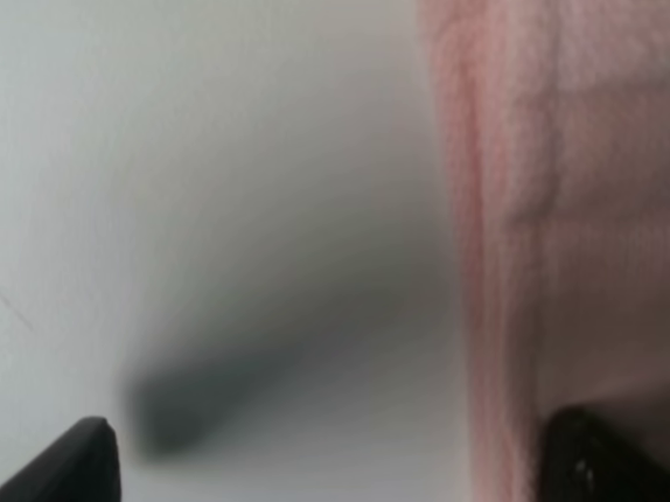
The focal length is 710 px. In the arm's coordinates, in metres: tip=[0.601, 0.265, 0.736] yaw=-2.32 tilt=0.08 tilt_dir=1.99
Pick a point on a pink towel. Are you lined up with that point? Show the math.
Pink towel: at (553, 217)
Spot straight below the gripper: (322, 434)
Offset right in the image ≈ 0.032 m
Offset up in the image ≈ 0.043 m
Image right, in the arm's axes = (cos(yaw), sin(yaw)) = (cos(-2.32), sin(-2.32)) = (-0.681, -0.732)
Image up, in the arm's axes = (-sin(yaw), cos(yaw)) = (0.732, -0.681)
Move = offset right × image right + offset up × image up = 0.032 × (-0.681, -0.732) + 0.043 × (0.732, -0.681) = (0.010, -0.053) m
Goal = tip + move = (0.601, 0.265) + (0.010, -0.053) = (0.611, 0.212) m
Length of the move = √(0.010² + (-0.053)²) = 0.054 m
Lined up (within 0.02 m)? 0.054 ≥ 0.02, so no
